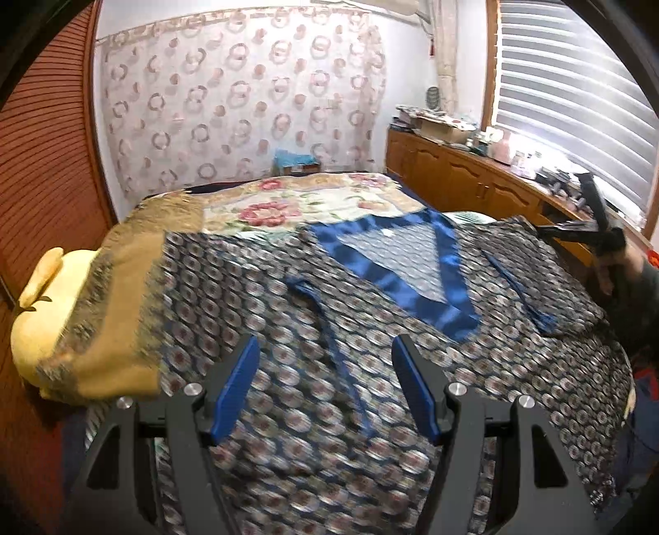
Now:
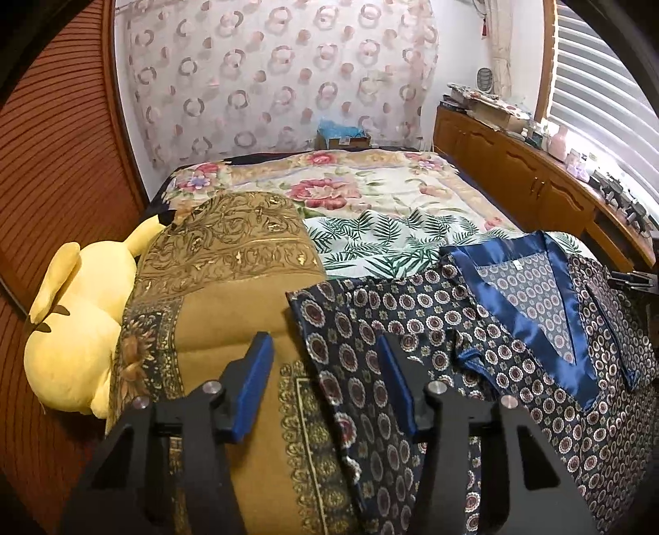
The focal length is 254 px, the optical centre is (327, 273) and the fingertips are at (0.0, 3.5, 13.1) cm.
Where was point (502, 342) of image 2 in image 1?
[345, 280]
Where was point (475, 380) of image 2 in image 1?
[305, 300]
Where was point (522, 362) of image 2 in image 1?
[365, 295]
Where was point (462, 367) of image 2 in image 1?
[291, 289]
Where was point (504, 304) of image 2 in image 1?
[356, 256]
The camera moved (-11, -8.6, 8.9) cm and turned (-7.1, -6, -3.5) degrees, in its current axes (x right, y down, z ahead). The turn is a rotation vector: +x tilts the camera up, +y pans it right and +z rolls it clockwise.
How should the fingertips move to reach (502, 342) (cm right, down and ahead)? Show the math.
In image 1: (345, 280)
Lens distortion: too large to triangulate
Depth ≈ 18.2 cm
Right of the camera ≈ 15.8 cm
Down from the camera ≈ 6.2 cm
From the fingertips = (right, down, depth) - fingertips = (15.8, 6.2, 18.2) - (0.0, 3.5, 13.1) = (15.8, 2.7, 5.1) cm
Would closing now pinch that exact spot? no
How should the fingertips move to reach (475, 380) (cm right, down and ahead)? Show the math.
In image 1: (305, 300)
Lens distortion: too large to triangulate
Depth ≈ 15.8 cm
Right of the camera ≈ 11.5 cm
Down from the camera ≈ 8.3 cm
From the fingertips = (right, down, depth) - fingertips = (11.5, 8.3, 15.8) - (0.0, 3.5, 13.1) = (11.5, 4.8, 2.7) cm
Would closing now pinch that exact spot? no
